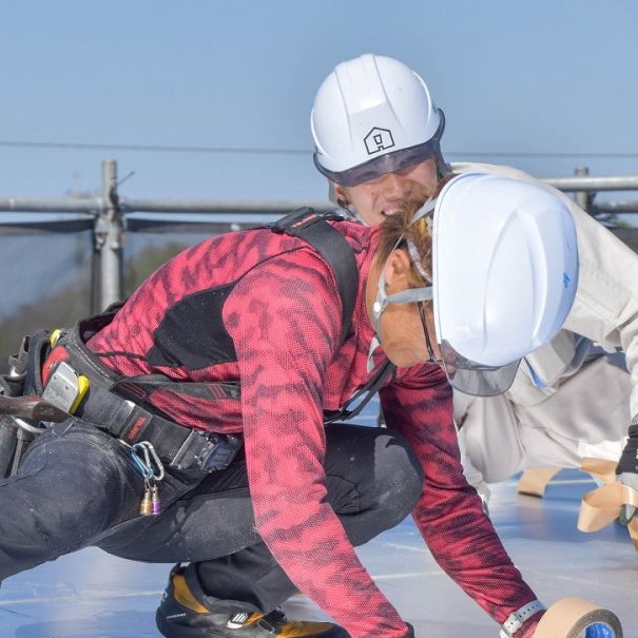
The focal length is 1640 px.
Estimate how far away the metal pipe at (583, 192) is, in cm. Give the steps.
Endpoints: (583, 165), (583, 210)
Real size: about 33.2 cm
Apparent size = 210 - 165 = 45 px
Depth = focal length * real size / apparent size = 1640 * 33.2 / 45 = 1210.0 cm
